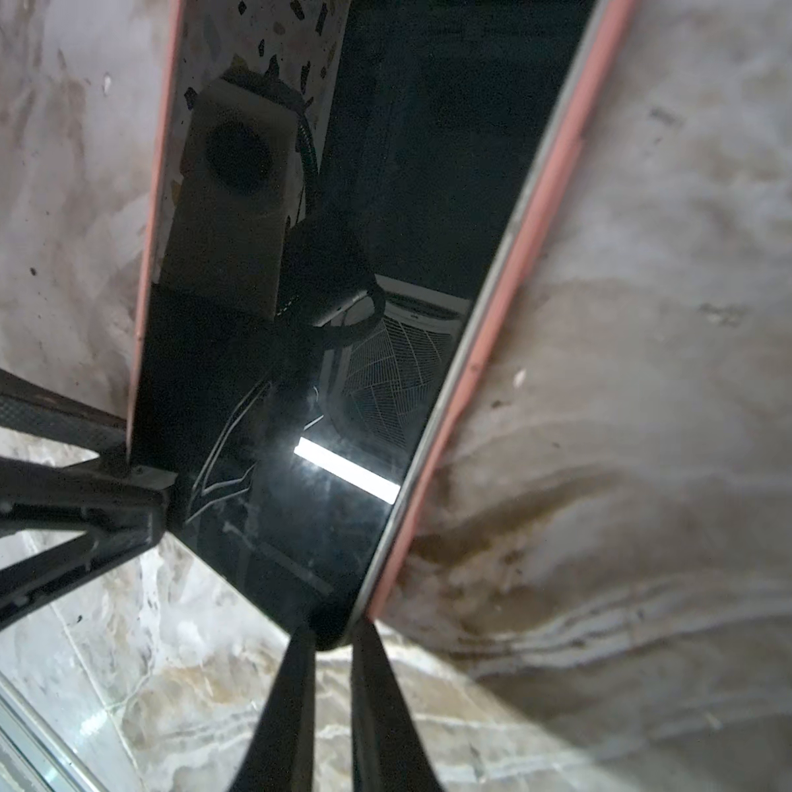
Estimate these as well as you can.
Sideways, where's the phone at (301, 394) compared to the fingertips? Roughly is fine. Answer in a sentence. -> In the left-right direction, the phone is displaced from the claw by 6 mm left.
How much higher or lower than the tool line is the phone, as seen by the wrist camera? Roughly is fine. Answer in a sentence. -> For the arm to point straight at the phone, its up/down shift in the gripper's own frame is 45 mm up.
What's the remaining forward stroke to the phone? Roughly is fine. Answer in a sentence. -> For the fingertips to be even with the phone, the arm must advance 22 mm.
